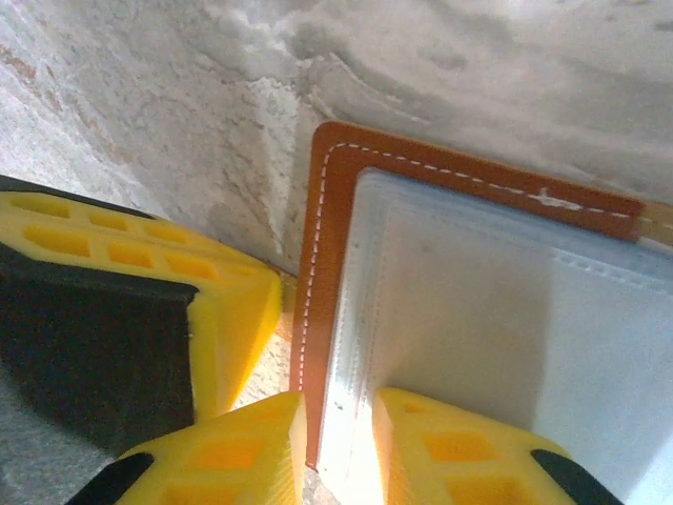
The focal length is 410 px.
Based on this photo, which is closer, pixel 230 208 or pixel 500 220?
pixel 500 220

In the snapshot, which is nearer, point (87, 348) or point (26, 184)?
point (87, 348)

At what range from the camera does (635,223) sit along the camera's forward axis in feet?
0.197

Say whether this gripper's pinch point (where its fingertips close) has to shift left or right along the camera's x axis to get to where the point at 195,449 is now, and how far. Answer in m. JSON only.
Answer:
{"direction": "left", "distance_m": 0.025}

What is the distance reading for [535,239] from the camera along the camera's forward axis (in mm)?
66

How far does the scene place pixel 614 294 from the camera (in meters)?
0.062

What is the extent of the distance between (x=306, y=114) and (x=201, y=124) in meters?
0.035

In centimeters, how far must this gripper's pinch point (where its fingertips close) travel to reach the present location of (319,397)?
1.9

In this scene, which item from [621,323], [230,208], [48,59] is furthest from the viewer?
[48,59]

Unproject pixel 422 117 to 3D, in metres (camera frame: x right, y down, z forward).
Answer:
(0.015, -0.025, 0.075)

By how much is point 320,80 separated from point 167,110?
52mm

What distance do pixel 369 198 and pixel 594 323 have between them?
44mm

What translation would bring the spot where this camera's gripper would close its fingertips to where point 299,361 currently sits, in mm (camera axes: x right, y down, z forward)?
(-12, -6, 18)

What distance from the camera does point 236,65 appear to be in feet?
0.309

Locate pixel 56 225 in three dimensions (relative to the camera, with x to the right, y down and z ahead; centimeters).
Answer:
(-5.3, -0.5, 7.6)

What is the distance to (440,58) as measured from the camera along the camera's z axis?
0.228 ft

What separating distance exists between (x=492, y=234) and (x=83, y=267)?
6.7 cm

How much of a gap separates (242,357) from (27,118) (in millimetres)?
143

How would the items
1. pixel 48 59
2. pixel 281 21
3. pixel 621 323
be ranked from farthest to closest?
1. pixel 48 59
2. pixel 281 21
3. pixel 621 323

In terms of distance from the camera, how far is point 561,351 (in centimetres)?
6.9

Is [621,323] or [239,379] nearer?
[621,323]

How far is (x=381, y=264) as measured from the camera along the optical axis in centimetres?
8.3

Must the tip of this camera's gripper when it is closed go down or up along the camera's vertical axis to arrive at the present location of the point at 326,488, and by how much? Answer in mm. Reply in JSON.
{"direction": "down", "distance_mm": 40}

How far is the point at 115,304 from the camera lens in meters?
0.064

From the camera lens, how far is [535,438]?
0.219 feet

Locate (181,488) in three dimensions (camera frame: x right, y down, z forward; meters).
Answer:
(-0.022, 0.034, 0.058)

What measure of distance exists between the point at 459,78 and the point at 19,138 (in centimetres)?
18.3
